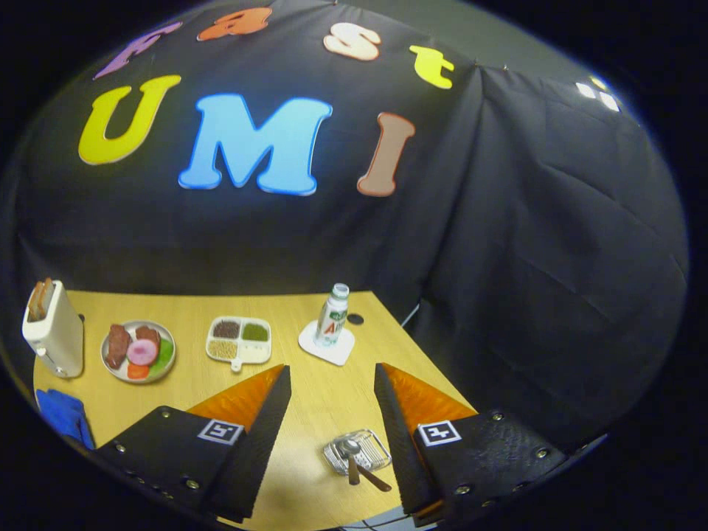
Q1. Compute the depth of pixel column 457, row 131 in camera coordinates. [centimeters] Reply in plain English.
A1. Along the camera's viewing axis, pixel column 457, row 131 is 70.0 cm out.

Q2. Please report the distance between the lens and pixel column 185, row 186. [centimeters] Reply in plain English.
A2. Pixel column 185, row 186 appears at a camera distance of 46.8 cm.

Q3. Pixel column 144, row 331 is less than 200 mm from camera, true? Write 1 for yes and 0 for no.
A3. 0

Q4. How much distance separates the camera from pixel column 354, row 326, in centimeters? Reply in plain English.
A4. The depth of pixel column 354, row 326 is 74.7 cm.

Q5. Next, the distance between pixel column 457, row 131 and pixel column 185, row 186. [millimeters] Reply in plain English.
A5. Between pixel column 457, row 131 and pixel column 185, row 186, the distance is 898 mm.

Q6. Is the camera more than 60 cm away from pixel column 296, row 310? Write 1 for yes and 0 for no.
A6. 1

